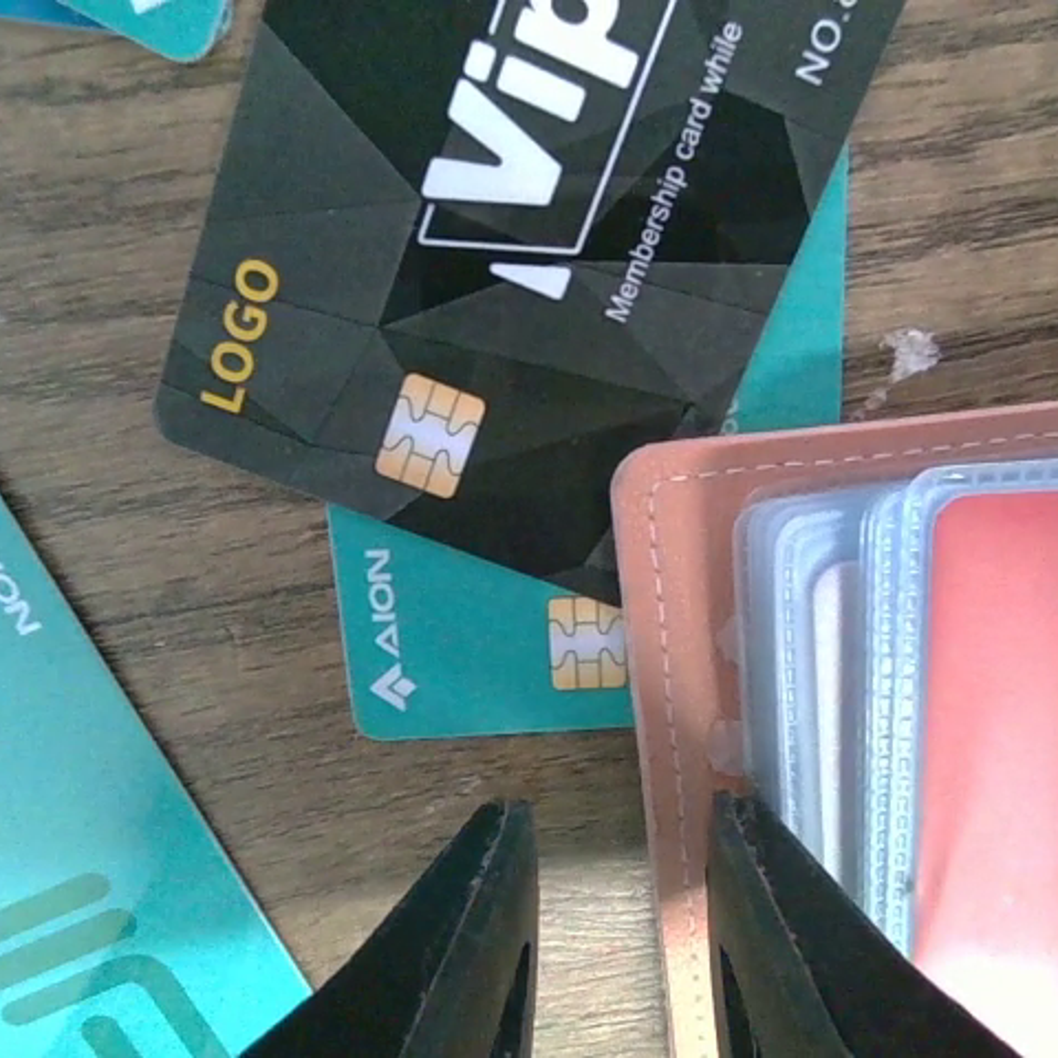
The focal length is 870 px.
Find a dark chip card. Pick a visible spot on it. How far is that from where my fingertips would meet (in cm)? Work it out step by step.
Where the fingertips would meet: pixel (624, 851), depth ≈ 9.5 cm
Dark chip card: pixel (505, 230), depth ≈ 8.3 cm
Ahead = object depth - fingertip depth = 8.3 - 9.5 = -1.2 cm
Right of the fingertips ≈ -1.2 cm
Down from the fingertips ≈ -6.4 cm
Distance = √(ahead² + right² + down²) = √((-1.2)² + (-1.2)² + (-6.4)²) = 6.6 cm
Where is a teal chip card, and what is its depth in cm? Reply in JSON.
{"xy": [84, 924], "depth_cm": 10.0}
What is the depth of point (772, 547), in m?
0.081
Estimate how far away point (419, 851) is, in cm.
10.2
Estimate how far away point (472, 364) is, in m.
0.086
